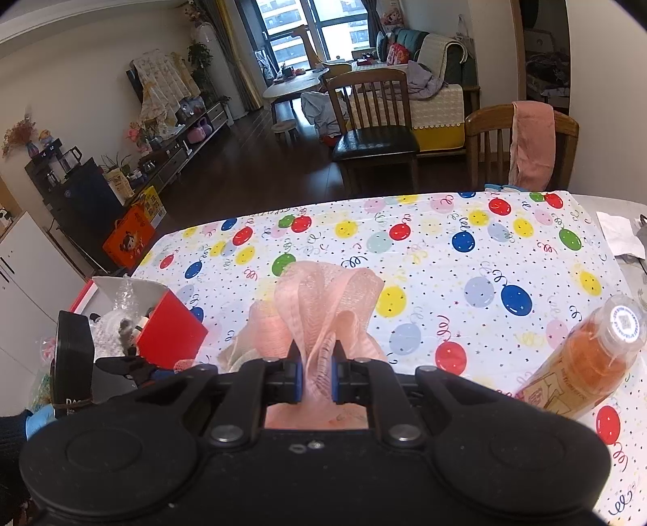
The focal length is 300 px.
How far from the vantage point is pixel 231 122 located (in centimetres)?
396.0

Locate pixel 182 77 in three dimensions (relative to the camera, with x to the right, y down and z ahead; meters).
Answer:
(-1.768, -2.627, 3.045)

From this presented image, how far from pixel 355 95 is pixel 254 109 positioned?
338.4 centimetres

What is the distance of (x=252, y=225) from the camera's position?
0.613m

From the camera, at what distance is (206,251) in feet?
1.981

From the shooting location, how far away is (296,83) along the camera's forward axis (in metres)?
2.896

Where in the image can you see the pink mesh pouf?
[324,308]

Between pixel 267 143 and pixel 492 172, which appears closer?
pixel 492 172

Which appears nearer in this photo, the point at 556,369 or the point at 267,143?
the point at 556,369

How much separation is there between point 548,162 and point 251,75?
15.041ft

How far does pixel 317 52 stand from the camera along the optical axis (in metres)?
3.649

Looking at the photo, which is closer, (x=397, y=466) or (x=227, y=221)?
(x=397, y=466)

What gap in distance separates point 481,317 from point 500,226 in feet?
0.612

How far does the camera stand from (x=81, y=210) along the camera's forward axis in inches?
66.97

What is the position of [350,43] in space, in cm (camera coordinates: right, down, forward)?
(50.6, -353.6, 355.8)

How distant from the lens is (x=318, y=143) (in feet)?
8.554

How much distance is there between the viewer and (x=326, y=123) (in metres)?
2.239

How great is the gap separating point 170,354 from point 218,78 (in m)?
4.625
